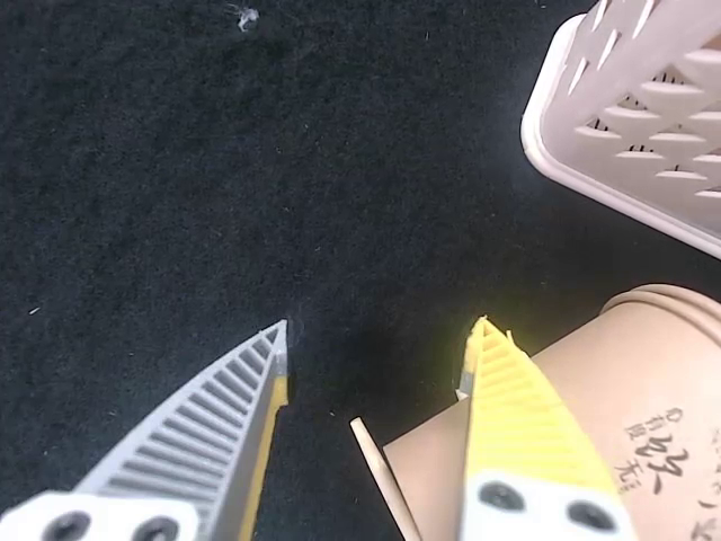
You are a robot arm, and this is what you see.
By what amount is the point at x=460, y=266 deeper than the point at x=616, y=329? Answer in metres. A rough figure will do.
=> The depth gap between the point at x=616, y=329 and the farther point at x=460, y=266 is 0.05m.
Which is closer to where the photo was taken from, the point at x=35, y=375 or the point at x=678, y=495?
=> Looking at the point at x=35, y=375 and the point at x=678, y=495, the camera sits closer to the point at x=678, y=495.
Camera distance of the point at x=272, y=136? Answer in metres. A rough figure will do.
=> The point at x=272, y=136 has a depth from the camera of 0.18m.
please estimate depth for the point at x=650, y=253
Answer in metres. A rough figure will do.
=> The distance between the lens and the point at x=650, y=253 is 0.19m.
